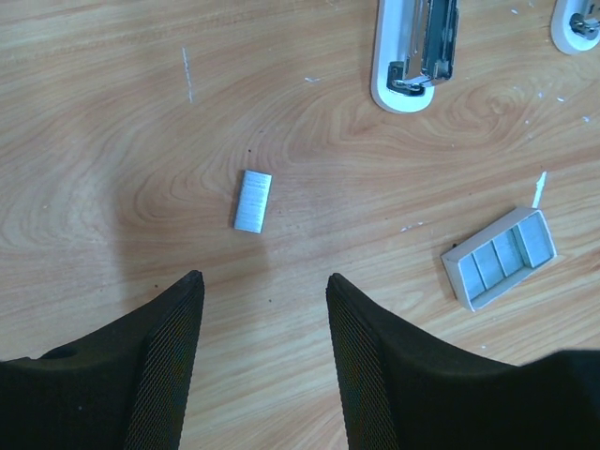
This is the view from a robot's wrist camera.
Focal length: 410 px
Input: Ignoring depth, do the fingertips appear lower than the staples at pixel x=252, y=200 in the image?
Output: Yes.
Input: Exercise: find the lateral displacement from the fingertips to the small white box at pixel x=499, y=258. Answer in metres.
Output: Right by 0.123 metres.
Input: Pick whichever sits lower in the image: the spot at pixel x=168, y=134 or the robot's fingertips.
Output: The robot's fingertips.
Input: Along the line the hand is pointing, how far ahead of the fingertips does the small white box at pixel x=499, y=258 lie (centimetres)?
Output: 4.5 centimetres.
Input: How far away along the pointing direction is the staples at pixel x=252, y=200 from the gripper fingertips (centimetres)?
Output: 4.2 centimetres.
